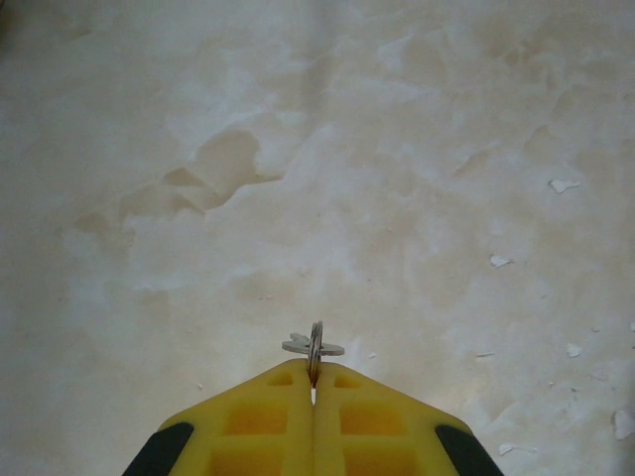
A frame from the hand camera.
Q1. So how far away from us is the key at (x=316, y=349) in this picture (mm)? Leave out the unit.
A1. 94

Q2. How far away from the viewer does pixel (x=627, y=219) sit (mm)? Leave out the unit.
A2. 194

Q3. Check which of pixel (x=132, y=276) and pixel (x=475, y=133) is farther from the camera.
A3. pixel (x=475, y=133)

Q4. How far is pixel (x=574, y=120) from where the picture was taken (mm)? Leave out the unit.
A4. 195

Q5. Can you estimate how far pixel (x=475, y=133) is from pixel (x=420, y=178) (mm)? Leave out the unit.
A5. 37

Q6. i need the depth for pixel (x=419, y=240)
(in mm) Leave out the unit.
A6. 170

